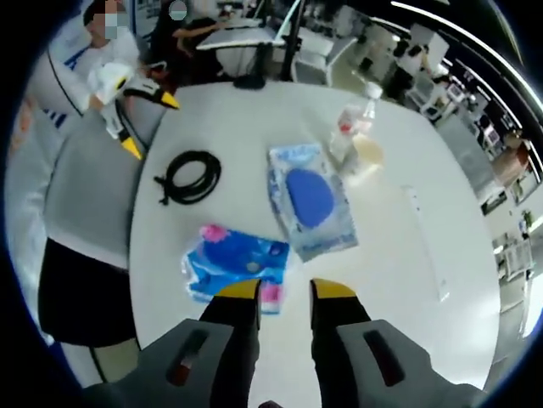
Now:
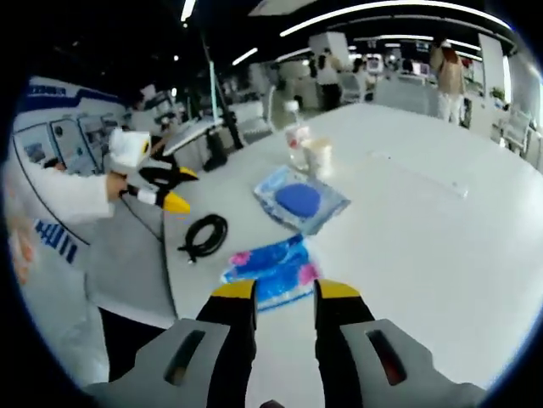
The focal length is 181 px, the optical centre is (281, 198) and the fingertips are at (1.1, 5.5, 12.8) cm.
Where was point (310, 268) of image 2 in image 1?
[276, 291]
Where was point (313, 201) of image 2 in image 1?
[323, 208]
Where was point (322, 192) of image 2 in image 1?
[338, 204]
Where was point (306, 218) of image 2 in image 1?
[304, 228]
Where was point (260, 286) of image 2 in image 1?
[220, 281]
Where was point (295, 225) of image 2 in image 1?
[288, 229]
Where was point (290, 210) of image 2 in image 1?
[294, 203]
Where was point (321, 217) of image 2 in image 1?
[320, 239]
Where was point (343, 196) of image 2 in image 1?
[353, 229]
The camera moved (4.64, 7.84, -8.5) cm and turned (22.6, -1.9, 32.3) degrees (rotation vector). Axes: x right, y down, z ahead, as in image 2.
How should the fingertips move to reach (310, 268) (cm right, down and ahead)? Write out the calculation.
Same point in image 1: (276, 291)
Lens distortion: small
With the camera's turn undone = (276, 291) rotated by (-22.6, 1.9, -32.3) degrees = (375, 388)
Disparity in y = 388 - 268 = 120 px
Pixels from centre = 388 - 198 = 190 px
Depth = (focal length * move down - pixels from centre * move ahead) / disparity = (181 * 7.84 - 190 * (-8.5)) / 120 = (1419.04 - (-1615)) / 120 = 3034.04 / 120 = 25.3 cm
Right of the camera ~ 4.4 cm
Down from the camera ~ 10.4 cm
Offset = (right, down, depth) - fingertips = (4.4, 10.4, 25.3) - (1.1, 5.5, 12.8) = (3.3, 4.9, 12.5) cm
Is that point where the fingertips would close? no
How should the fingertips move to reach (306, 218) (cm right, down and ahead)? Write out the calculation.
Same point in image 1: (304, 228)
Lens distortion: small
With the camera's turn undone = (304, 228) rotated by (-22.6, 1.9, -32.3) degrees = (350, 284)
Disparity in y = 284 - 218 = 66 px
Pixels from centre = 284 - 198 = 86 px
Depth = (focal length * move down - pixels from centre * move ahead) / disparity = (181 * 7.84 - 86 * (-8.5)) / 66 = (1419.04 - (-731)) / 66 = 2150.04 / 66 = 32.6 cm
Right of the camera = (x - centre x) * depth / focal length = (306 - 281) * 32.6 / 181 = 4.5 cm
Down from the camera = (y - centre y) * depth / focal length = (218 - 198) * 32.6 / 181 = 3.6 cm
Offset = (right, down, depth) - fingertips = (4.5, 3.6, 32.6) - (1.1, 5.5, 12.8) = (3.4, -1.9, 19.8) cm
Is that point where the fingertips would close? no
